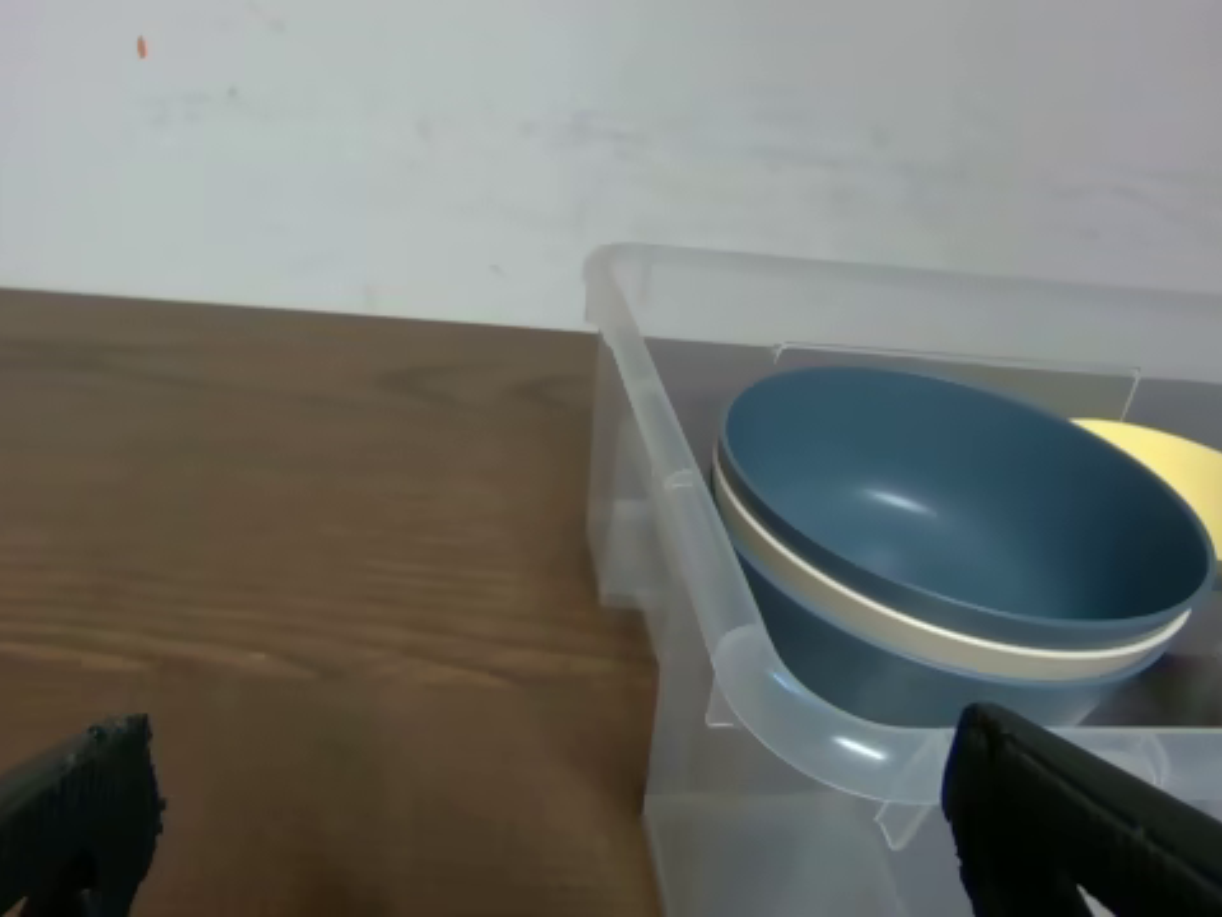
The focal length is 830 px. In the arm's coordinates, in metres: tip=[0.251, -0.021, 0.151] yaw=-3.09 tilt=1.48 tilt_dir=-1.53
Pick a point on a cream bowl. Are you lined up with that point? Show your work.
Cream bowl: pixel (907, 627)
Spot straight below the gripper: below the image
Gap right in the image ≈ 0.121 m
Gap up in the image ≈ 0.120 m
Image right, in the arm's axes = (cos(yaw), sin(yaw)) = (cos(-3.09), sin(-3.09)) = (-0.999, -0.052)
Image up, in the arm's axes = (-sin(yaw), cos(yaw)) = (0.052, -0.999)
Move = gap right × image right + gap up × image up = 0.121 × (-0.999, -0.052) + 0.120 × (0.052, -0.999) = (-0.115, -0.126) m
New position = tip + move = (0.251, -0.021) + (-0.115, -0.126) = (0.136, -0.147) m
Distance to move = √((-0.115)² + (-0.126)²) = 0.171 m
Lined up (within 0.02 m)? 0.171 ≥ 0.02, so no
